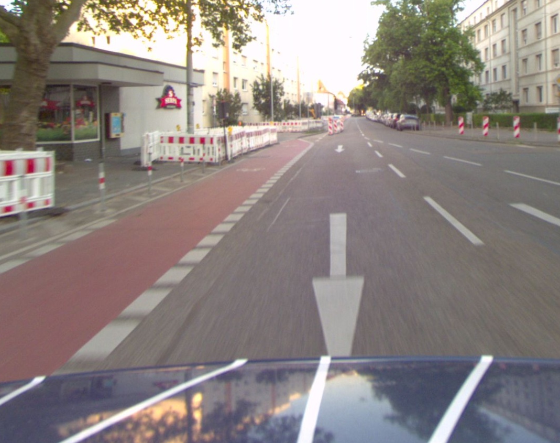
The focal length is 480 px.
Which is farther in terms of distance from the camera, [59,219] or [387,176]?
[387,176]

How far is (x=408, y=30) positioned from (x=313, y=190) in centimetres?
3728

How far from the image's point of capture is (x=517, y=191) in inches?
366

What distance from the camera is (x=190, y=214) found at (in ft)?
30.2

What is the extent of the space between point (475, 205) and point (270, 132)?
68.5 feet

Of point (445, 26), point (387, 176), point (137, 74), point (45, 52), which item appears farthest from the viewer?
point (445, 26)

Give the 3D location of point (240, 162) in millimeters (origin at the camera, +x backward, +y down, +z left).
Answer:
(-18689, -2316, 1450)

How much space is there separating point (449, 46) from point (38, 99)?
36.3 meters

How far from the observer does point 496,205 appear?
7989 millimetres

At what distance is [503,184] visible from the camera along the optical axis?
1002 centimetres

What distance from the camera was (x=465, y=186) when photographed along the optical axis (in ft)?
32.7

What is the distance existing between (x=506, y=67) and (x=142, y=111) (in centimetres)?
4505

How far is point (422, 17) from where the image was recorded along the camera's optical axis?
41098 millimetres

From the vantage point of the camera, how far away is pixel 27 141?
13767 millimetres

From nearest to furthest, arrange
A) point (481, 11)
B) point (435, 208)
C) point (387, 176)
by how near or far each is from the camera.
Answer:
point (435, 208)
point (387, 176)
point (481, 11)

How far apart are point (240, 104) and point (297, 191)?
34.8 meters

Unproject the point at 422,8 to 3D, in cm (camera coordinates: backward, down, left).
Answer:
(-4340, -2099, -1428)

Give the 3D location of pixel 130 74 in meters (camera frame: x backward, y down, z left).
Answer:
(-17.35, -5.39, 5.43)

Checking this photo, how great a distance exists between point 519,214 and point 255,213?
14.8 ft

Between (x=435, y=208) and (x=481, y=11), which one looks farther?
(x=481, y=11)

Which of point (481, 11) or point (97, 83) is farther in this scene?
point (481, 11)

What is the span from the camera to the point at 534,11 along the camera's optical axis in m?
40.8

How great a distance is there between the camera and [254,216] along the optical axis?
8621 millimetres
